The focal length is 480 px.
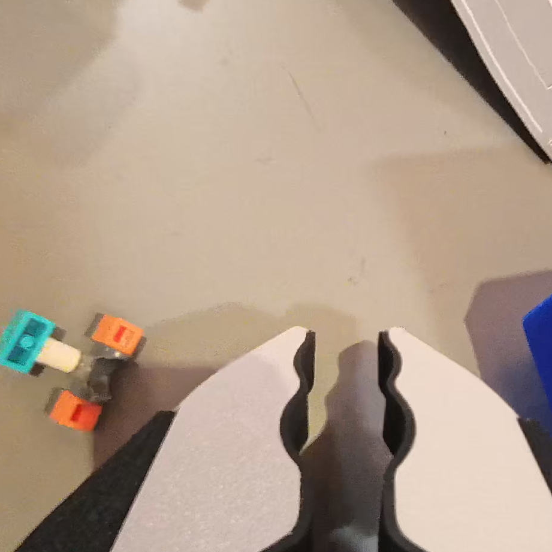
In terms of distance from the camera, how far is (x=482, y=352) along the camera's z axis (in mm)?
158

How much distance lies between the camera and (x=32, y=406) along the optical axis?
5.91 inches

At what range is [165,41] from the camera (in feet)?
0.677

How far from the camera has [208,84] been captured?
20.0cm

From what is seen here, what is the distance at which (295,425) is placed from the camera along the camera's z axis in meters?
0.100

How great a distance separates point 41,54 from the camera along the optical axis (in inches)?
7.94

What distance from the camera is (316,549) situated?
13.2 cm

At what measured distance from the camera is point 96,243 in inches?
6.79

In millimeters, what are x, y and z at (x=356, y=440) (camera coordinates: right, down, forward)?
(26, 54, 146)

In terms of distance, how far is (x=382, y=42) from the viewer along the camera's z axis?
211 millimetres

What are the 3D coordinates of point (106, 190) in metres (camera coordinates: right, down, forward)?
(-0.054, -0.025, 0.181)
